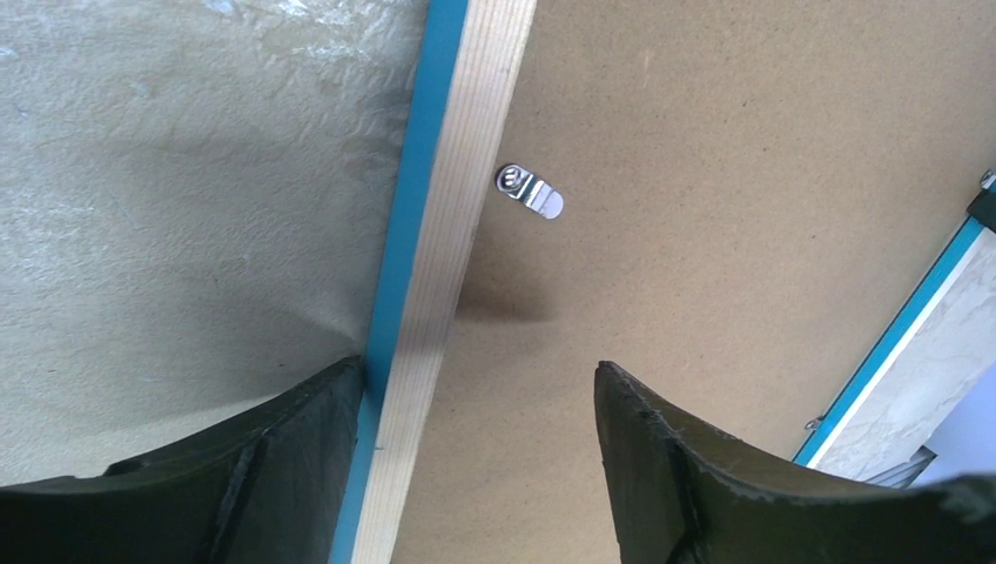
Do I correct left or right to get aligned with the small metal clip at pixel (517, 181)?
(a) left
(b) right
(b) right
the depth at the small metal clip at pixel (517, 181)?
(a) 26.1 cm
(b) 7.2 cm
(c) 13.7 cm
(c) 13.7 cm
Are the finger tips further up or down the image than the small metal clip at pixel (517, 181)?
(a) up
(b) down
(b) down
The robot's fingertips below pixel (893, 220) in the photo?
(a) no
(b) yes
(b) yes
